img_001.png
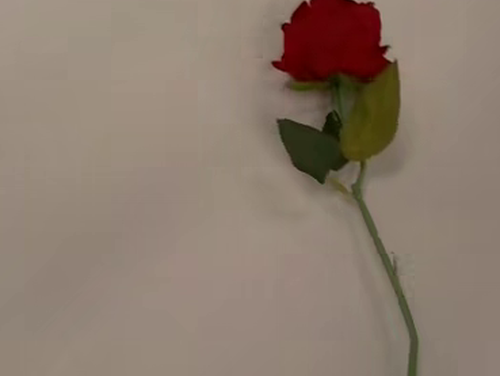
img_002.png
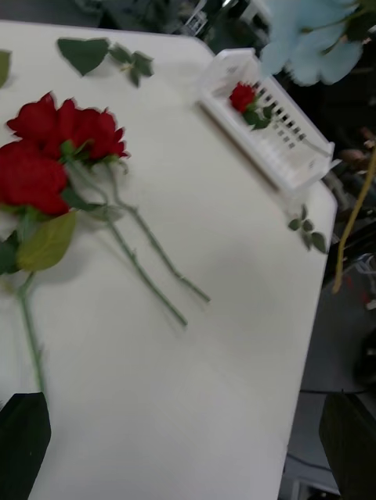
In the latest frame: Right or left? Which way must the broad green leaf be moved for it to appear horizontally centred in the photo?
right
